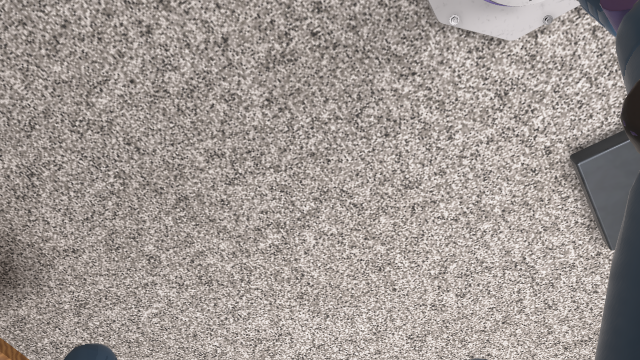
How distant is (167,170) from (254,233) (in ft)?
1.17

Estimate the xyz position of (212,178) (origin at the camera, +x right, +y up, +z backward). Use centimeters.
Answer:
(-34.2, 0.5, -165.7)

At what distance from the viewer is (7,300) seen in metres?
1.92

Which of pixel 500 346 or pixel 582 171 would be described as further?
pixel 500 346

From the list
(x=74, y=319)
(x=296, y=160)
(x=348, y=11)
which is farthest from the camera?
(x=74, y=319)

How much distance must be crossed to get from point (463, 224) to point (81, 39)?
1299mm

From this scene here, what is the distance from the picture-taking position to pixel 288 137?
1.58 meters

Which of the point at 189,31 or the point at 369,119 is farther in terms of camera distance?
the point at 369,119

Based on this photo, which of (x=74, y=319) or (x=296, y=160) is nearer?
(x=296, y=160)

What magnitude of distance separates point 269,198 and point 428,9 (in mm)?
752

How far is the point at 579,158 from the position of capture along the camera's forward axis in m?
1.58

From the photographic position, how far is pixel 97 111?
1.53 meters

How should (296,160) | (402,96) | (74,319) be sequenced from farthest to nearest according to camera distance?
(74,319) > (296,160) > (402,96)

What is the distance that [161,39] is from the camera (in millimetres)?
1427

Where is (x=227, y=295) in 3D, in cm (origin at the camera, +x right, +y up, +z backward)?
(-34.0, -42.5, -191.6)

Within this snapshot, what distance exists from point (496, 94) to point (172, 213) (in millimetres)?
1085

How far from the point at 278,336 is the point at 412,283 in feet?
1.86

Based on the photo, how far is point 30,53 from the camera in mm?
1444

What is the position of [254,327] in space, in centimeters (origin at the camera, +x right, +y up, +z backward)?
(-25.2, -56.7, -200.2)

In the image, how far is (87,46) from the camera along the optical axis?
4.710 feet

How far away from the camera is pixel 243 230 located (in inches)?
69.44

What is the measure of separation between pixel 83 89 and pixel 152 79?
20.5cm

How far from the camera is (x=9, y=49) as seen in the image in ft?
4.72
